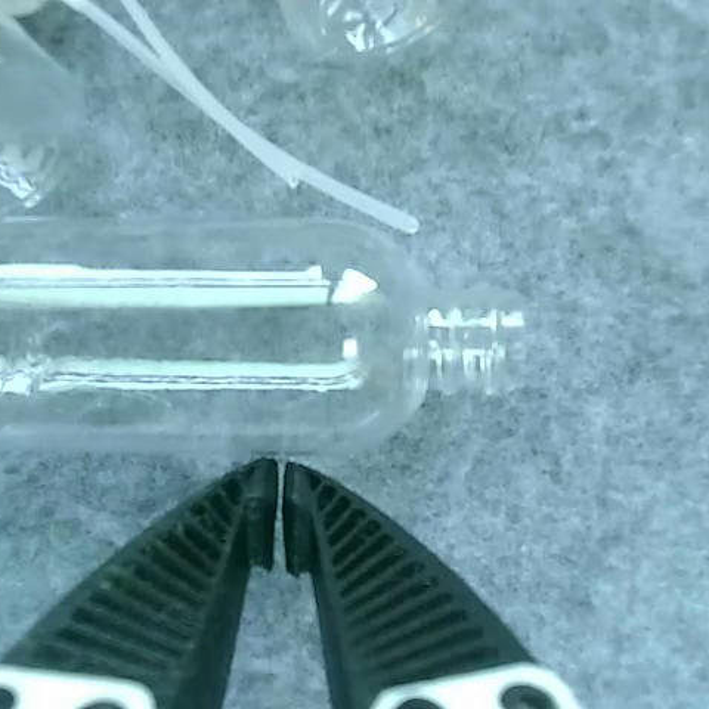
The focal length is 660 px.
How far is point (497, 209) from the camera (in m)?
0.140
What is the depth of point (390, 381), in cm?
13.5
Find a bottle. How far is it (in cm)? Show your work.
Location: (28, 333)
Edge pixels: (180, 226), (180, 449)
Size in pixels = 449 - 226 = 223 px
True size ≈ 4.7 cm
Depth = focal length × true size / size in pixels = 660 × 4.7 / 223 = 13.9 cm
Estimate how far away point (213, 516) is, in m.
0.110
